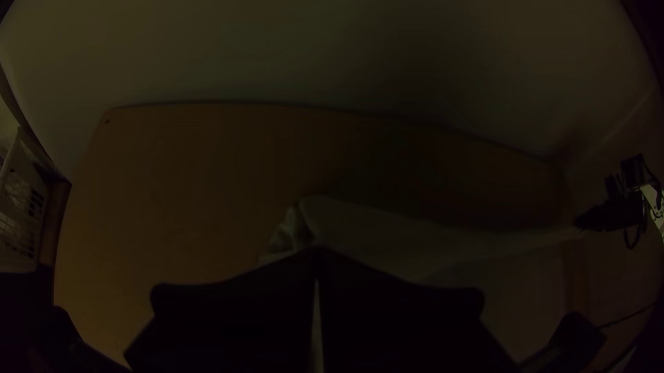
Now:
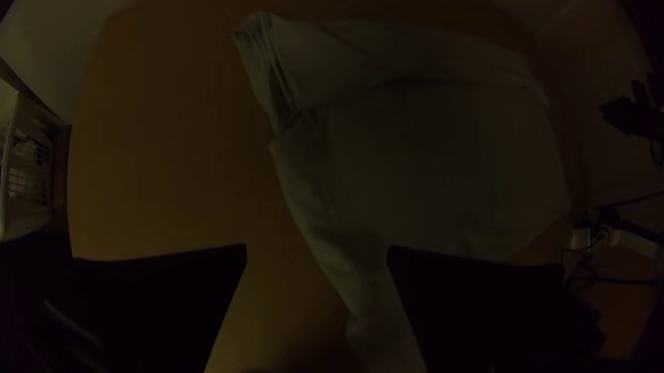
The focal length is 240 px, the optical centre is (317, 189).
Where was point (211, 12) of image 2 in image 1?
[225, 185]
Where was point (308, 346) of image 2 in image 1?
out of view
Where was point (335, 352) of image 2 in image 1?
out of view
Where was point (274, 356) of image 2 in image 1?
out of view
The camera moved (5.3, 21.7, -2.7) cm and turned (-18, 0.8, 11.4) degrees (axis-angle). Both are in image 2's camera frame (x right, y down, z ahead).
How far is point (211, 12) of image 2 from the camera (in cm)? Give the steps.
Same point in image 1: (225, 185)
Lens distortion: too large to triangulate
Estimated depth ≈ 27.1 cm
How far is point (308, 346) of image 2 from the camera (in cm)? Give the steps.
Same point in image 1: out of view, so can't triangulate
Estimated depth ≈ 20.8 cm
